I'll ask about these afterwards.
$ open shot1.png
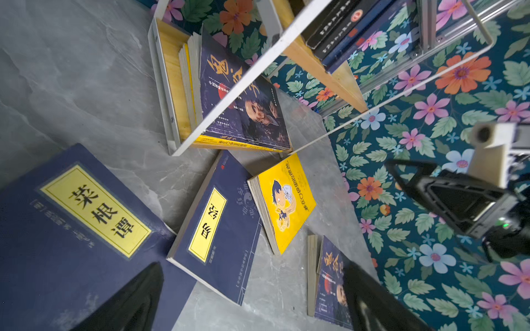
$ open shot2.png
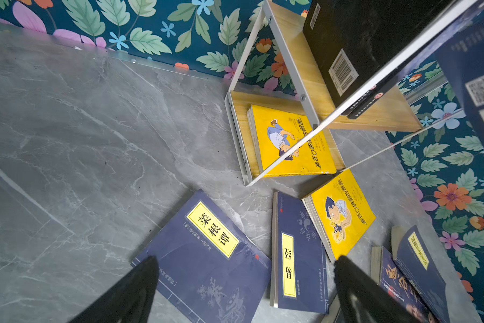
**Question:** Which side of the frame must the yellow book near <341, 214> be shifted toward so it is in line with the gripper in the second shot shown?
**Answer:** left

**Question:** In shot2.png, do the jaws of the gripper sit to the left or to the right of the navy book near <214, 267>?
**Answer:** right

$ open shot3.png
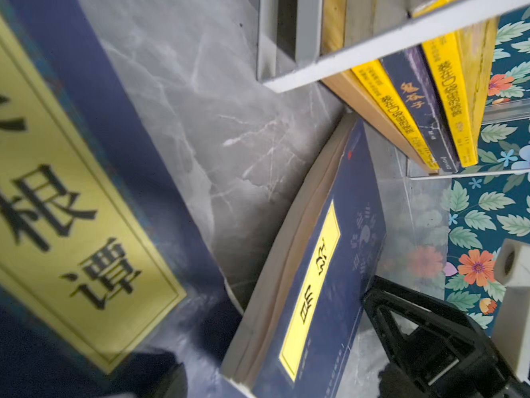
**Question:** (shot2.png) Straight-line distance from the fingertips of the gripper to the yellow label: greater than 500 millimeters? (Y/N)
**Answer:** N

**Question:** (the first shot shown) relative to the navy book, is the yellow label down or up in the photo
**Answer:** up

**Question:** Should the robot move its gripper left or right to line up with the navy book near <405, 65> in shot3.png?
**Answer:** right

